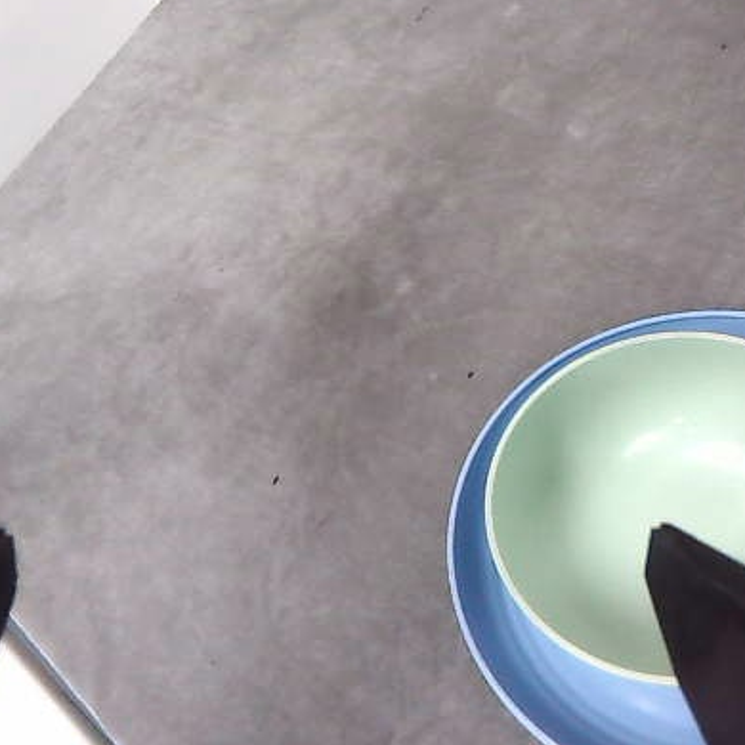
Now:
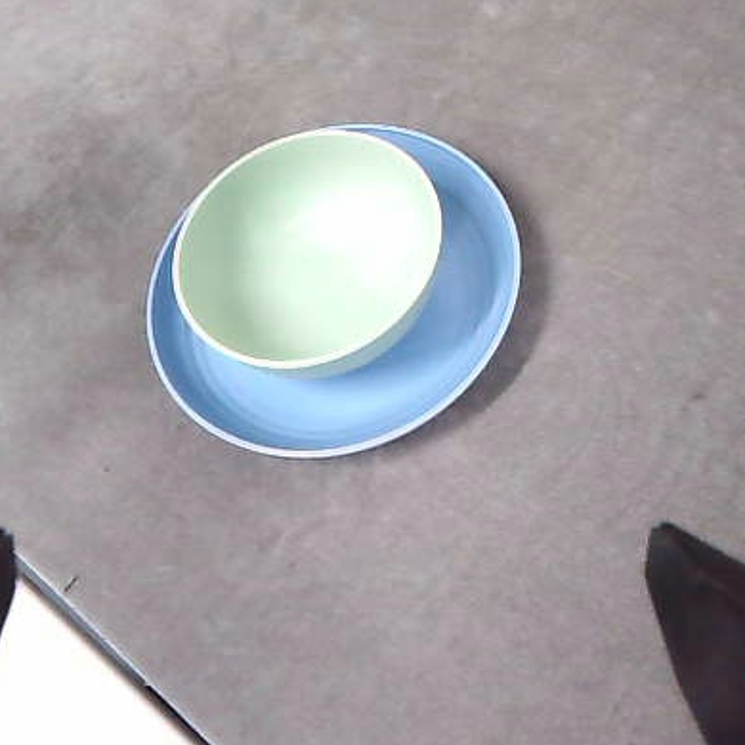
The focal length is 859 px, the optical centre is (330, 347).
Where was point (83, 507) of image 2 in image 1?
[191, 705]
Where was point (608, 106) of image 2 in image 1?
[717, 214]
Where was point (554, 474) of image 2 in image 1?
hidden
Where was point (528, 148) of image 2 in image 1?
[631, 270]
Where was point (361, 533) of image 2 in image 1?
[482, 734]
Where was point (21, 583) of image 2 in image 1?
out of view
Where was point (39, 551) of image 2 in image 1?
out of view
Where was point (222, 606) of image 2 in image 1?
out of view
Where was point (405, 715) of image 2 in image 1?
out of view
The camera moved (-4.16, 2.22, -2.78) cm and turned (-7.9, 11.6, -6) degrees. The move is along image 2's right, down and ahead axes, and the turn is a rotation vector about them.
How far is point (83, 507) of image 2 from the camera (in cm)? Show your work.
Same point in image 1: (191, 705)
Lens distortion: small
Without the rotation = (191, 705) rotated by (7.9, -11.6, 6) degrees = (-17, 563)
Parallax in x = -17 − 83 = -100 px
Pixels from centre = -17 − 330 = -347 px
Depth = (focal length × move right − pixels from centre × move ahead) ÷ parallax = (859 × (-4.16) − (-347) × (-2.78)) ÷ (-100) = (-3573.44 − 964.66) ÷ (-100) = -4538.1 ÷ (-100) = 45.4 cm
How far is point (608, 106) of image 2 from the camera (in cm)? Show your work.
Same point in image 1: (717, 214)
Lens distortion: small
Without the rotation = (717, 214) rotated by (7.9, -11.6, 6) degrees = (547, 134)
Parallax in x = 547 − 608 = -61 px
Pixels from centre = 547 − 330 = 217 px
Depth = (focal length × move right − pixels from centre × move ahead) ÷ parallax = (859 × (-4.16) − 217 × (-2.78)) ÷ (-61) = (-3573.44 − (-603.26)) ÷ (-61) = -2970.18 ÷ (-61) = 48.7 cm
